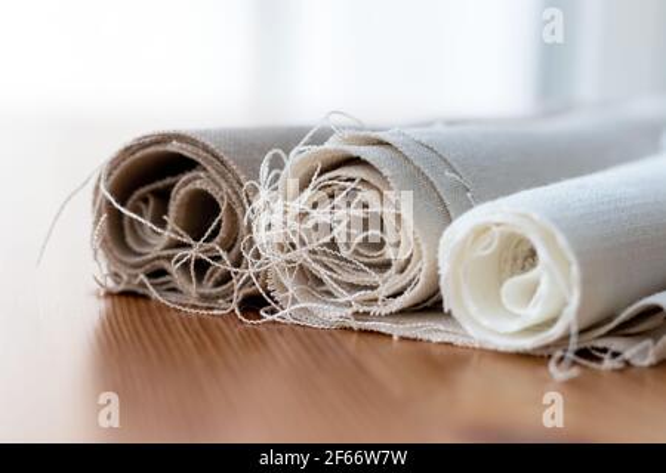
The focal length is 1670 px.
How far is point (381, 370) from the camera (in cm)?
50.8
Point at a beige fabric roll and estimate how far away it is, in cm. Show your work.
Position in the image: (184, 213)
Endpoints: (128, 290), (243, 130)
Apparent span = sqrt((243 - 128)**2 + (290 - 130)**2) = 197 px
Actual span ~ 7.0 cm
Depth = focal length * actual span / apparent span = 1670 * 7.0 / 197 = 59.3 cm
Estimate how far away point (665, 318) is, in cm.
52.8
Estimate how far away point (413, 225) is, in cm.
53.6
